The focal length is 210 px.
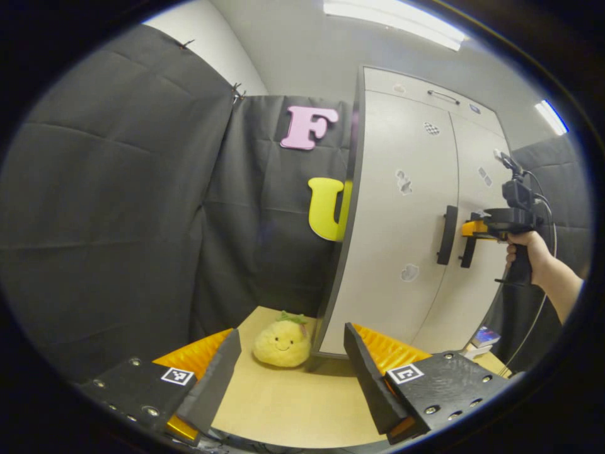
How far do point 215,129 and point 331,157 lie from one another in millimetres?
661

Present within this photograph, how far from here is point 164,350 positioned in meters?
0.579

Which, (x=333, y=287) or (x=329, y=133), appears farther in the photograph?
(x=329, y=133)

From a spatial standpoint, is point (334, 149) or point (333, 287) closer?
point (333, 287)

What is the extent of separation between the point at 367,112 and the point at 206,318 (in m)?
1.317

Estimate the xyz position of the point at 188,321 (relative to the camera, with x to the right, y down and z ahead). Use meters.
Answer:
(-0.556, 0.536, 0.779)

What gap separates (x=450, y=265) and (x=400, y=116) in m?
0.454

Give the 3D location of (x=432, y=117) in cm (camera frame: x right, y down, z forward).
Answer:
(37.4, -34.9, 40.1)

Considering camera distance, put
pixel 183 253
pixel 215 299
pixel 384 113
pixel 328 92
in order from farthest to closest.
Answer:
1. pixel 328 92
2. pixel 215 299
3. pixel 183 253
4. pixel 384 113

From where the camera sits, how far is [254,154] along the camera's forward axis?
3.314 ft

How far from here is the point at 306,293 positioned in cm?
99.8

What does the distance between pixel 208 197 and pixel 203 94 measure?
2.144ft

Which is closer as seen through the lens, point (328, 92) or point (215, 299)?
point (215, 299)

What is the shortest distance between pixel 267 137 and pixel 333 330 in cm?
106.7

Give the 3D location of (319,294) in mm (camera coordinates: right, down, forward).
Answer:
(90, 394, 990)

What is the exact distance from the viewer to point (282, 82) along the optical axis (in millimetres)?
1950

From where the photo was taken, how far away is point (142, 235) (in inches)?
21.97

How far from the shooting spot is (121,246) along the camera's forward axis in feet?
1.524

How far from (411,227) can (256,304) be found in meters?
0.936

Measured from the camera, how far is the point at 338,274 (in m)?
0.452

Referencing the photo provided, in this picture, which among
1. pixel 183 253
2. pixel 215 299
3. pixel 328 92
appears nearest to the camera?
pixel 183 253

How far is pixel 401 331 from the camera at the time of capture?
0.428 m

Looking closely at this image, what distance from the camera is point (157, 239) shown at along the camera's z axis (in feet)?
2.084
